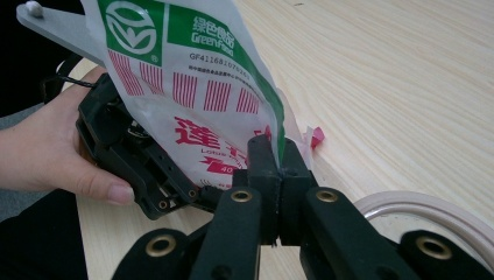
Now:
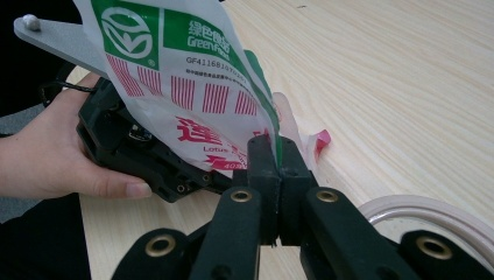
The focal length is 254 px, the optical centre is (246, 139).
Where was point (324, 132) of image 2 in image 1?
[317, 129]
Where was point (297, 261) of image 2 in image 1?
[296, 261]
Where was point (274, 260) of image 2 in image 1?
[273, 260]
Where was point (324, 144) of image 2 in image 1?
[318, 141]
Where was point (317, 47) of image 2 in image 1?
[314, 44]
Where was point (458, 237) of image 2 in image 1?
[452, 233]
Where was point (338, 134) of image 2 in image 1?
[334, 132]
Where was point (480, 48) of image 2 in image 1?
[476, 45]
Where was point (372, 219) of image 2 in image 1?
[366, 216]
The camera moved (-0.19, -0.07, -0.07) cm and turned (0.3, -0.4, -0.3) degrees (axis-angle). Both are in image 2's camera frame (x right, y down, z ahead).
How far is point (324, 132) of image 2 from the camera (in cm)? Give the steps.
In image 1: (317, 129)
Lens distortion: small
Corrected for the turn = (317, 129) rotated by (-0.3, 0.4, 0.3) degrees = (319, 131)
Parallax in x = 319 - 324 = -5 px, too small to triangulate
Depth by eye ≈ 25.6 cm
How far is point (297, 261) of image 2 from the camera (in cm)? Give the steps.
In image 1: (296, 261)
Lens distortion: small
Corrected for the turn = (296, 261) rotated by (-0.3, 0.4, 0.3) degrees = (297, 263)
Parallax in y = 263 - 261 = 2 px, too small to triangulate
Depth by eye ≈ 19.1 cm
